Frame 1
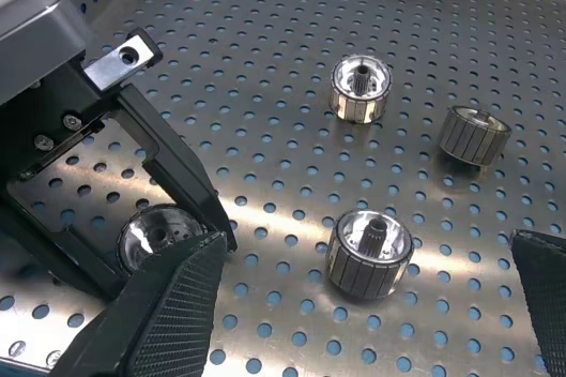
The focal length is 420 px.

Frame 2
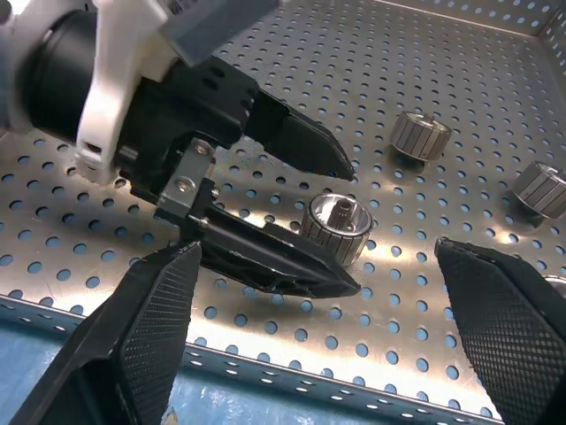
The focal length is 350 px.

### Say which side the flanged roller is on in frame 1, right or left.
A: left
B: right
B

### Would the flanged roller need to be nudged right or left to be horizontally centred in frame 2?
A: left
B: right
A

